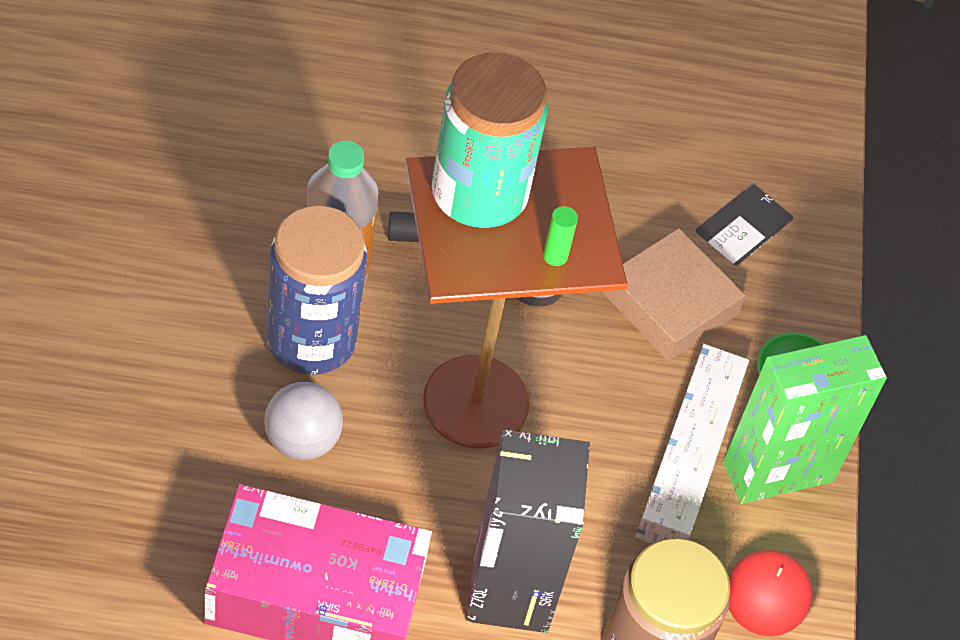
- Distance of the box at (803, 418) from the lens, in m? Reply in plain English.
- From where the picture was taken, the box at (803, 418) is about 1.81m away.
- Distance of the jar at (315, 289) from the lens, in m? Reply in plain English.
- From where the picture was taken, the jar at (315, 289) is about 1.83m away.
- Distance of the plug at (402, 227) from the lens, in m? Reply in plain English.
- From where the picture was taken, the plug at (402, 227) is about 2.01m away.
- Distance of pixel (291, 473) from the lens, in m? Reply in plain English.
- From where the picture was taken, pixel (291, 473) is about 1.88m away.
